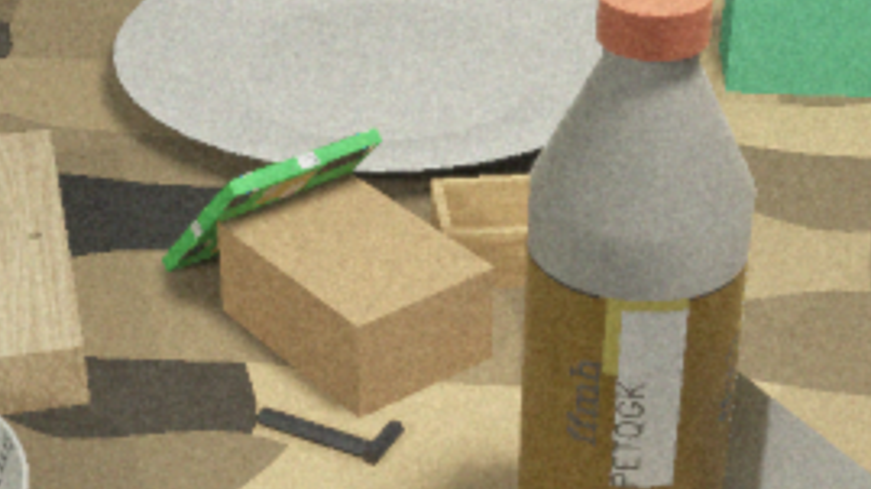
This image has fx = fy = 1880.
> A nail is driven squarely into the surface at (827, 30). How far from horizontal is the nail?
0°.
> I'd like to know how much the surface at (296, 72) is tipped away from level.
0°.
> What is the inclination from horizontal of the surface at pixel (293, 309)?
90°.
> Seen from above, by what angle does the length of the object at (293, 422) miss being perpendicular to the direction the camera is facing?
27°.
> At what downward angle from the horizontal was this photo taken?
32°.
